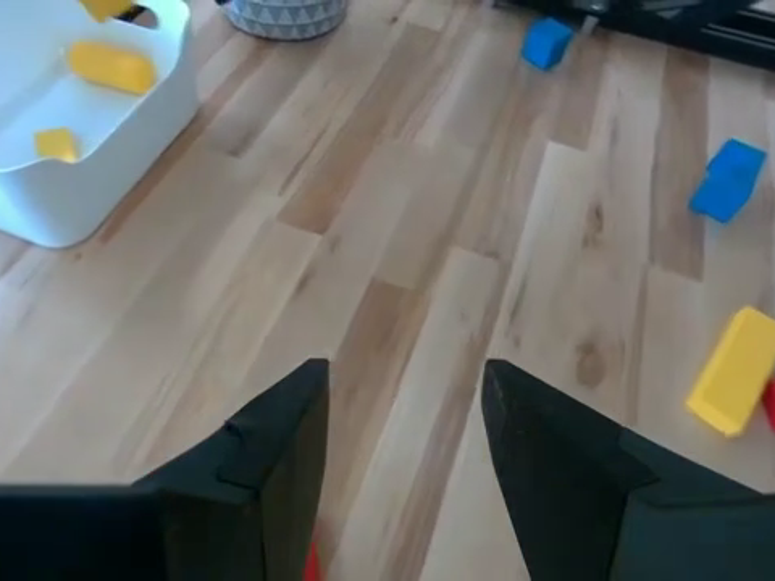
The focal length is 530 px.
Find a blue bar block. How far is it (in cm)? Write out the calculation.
Location: (548, 37)
Edge pixels: (527, 34), (564, 53)
Span in pixels = √((564 − 527)² + (53 − 34)²) = 42 px
True span ≈ 4.0 cm
Distance from the camera = focal length × true span / span in pixels = 530 × 4.0 / 42 = 50.5 cm
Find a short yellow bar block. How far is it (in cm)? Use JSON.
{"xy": [724, 397], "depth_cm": 31.4}
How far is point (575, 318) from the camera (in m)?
0.354
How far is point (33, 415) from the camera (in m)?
0.299
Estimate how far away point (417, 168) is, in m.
0.421
